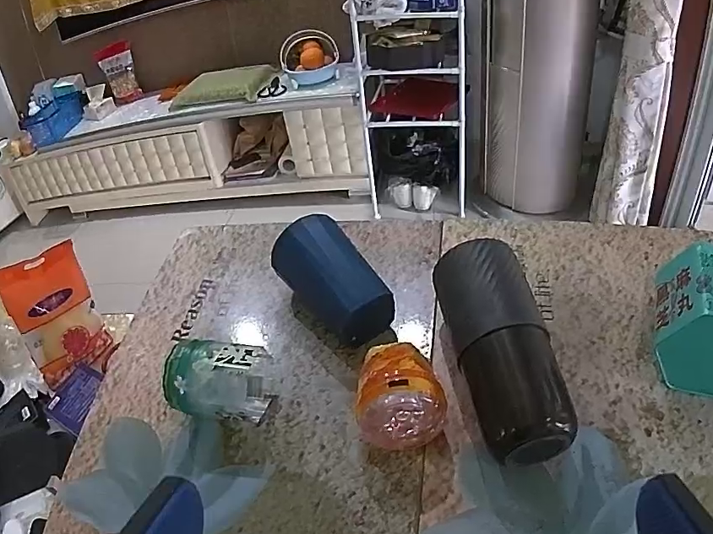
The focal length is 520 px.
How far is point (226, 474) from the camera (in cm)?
38.2
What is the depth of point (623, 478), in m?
0.363
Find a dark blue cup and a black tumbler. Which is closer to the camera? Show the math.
Dark blue cup: at (316, 261), depth ~ 44.4 cm
Black tumbler: at (523, 405), depth ~ 34.2 cm
Comparison: 34.2 < 44.4
Answer: black tumbler
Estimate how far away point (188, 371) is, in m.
0.374
